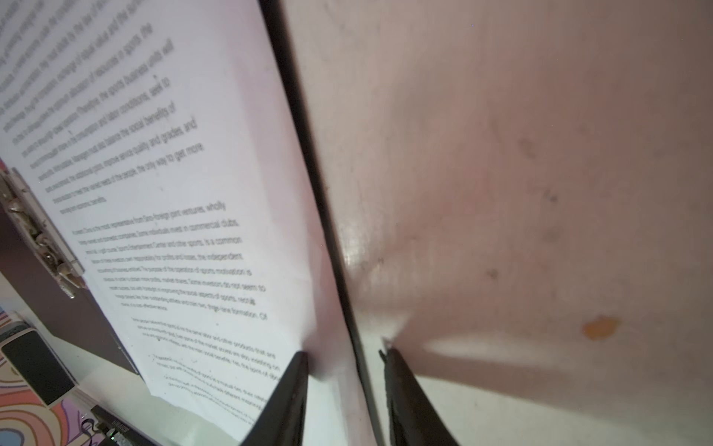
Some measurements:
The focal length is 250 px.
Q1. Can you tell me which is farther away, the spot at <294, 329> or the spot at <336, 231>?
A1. The spot at <294, 329>

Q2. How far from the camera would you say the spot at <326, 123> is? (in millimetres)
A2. 66 millimetres

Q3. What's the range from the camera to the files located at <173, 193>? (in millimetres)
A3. 94 millimetres

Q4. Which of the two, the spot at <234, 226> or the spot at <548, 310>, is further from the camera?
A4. The spot at <234, 226>

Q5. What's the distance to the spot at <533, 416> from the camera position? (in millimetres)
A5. 78 millimetres

